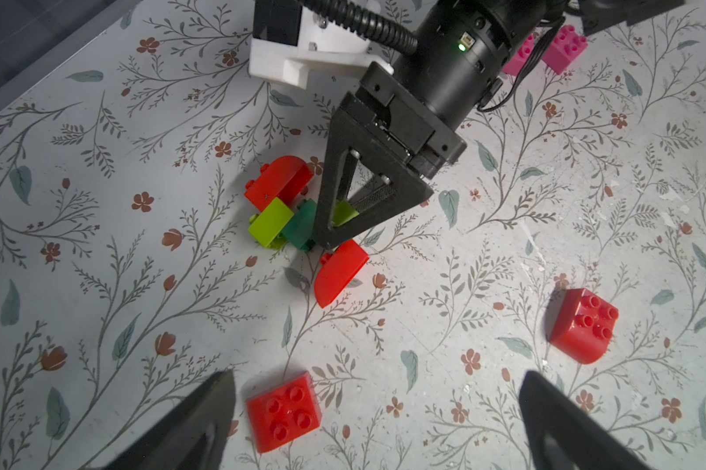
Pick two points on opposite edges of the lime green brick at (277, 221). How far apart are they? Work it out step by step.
True span ≈ 3.2 cm
Edges: (258, 241), (290, 209)
Span in the image = √((290 − 258)² + (241 − 209)²) = 45 px
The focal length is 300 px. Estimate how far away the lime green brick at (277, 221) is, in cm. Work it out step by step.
Depth = focal length × true span ÷ span in the image = 300 × 3.2 ÷ 45 = 21.3 cm
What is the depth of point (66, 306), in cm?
22.0
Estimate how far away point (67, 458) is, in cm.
19.8
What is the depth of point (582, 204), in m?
0.280
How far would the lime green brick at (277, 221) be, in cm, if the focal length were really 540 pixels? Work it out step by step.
Depth = focal length × true span ÷ span in the image = 540 × 3.2 ÷ 45 = 38.4 cm
